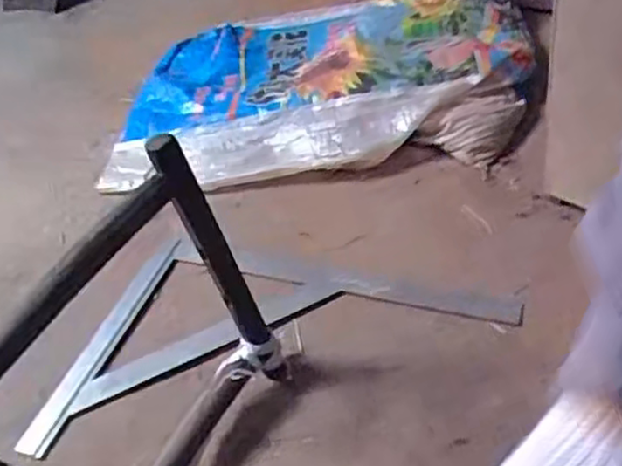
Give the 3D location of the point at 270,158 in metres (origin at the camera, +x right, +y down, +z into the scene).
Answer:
(-0.071, -0.134, 1.244)

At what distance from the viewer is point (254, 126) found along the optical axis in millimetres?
1289

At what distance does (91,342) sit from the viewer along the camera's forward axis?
107.0cm

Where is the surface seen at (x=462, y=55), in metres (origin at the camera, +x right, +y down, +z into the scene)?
(0.274, -0.321, 1.231)

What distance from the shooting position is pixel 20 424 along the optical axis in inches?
40.54

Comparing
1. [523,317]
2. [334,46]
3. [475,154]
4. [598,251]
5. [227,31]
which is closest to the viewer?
[598,251]

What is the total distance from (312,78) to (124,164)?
1.285ft

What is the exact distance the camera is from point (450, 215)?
1144 mm

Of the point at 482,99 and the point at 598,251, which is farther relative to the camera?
the point at 482,99

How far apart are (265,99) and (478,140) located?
407 mm

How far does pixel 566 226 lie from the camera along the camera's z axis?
1062 millimetres

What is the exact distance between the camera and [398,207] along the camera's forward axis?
1.179 metres

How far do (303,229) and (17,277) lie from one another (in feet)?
1.586

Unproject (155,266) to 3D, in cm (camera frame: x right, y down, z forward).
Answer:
(-24.7, 5.3, 113.7)

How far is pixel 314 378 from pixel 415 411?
14.3 cm

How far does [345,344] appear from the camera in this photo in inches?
39.42

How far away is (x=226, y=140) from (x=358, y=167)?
0.254 metres

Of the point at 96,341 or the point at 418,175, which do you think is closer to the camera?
the point at 96,341

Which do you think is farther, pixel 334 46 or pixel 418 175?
pixel 334 46

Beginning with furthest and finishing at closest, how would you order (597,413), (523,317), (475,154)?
(475,154), (523,317), (597,413)

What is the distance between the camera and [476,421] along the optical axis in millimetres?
893

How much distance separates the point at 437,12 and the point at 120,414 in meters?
0.959

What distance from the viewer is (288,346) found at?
100.0 centimetres
